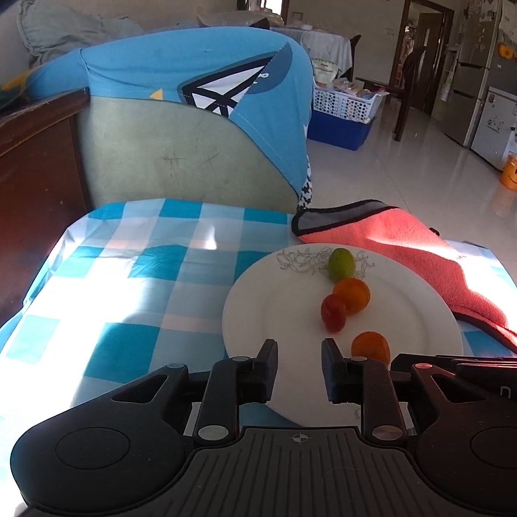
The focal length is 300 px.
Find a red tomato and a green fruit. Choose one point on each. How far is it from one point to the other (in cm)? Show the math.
Red tomato: at (332, 308), depth ~ 23.4 cm
Green fruit: at (341, 264), depth ~ 27.6 cm
Difference across the image ~ 3.8 cm
Depth difference = 27.6 - 23.4 = 4.2 cm
Total distance = sqrt(difference across the image**2 + depth difference**2) = sqrt(3.8**2 + 4.2**2) = 5.7 cm
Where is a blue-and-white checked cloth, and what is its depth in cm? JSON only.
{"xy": [131, 289], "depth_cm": 25.3}
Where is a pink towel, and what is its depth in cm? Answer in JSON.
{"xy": [381, 228], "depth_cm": 34.6}
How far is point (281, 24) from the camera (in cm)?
165.5
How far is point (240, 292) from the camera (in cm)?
25.0
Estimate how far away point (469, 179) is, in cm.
174.5
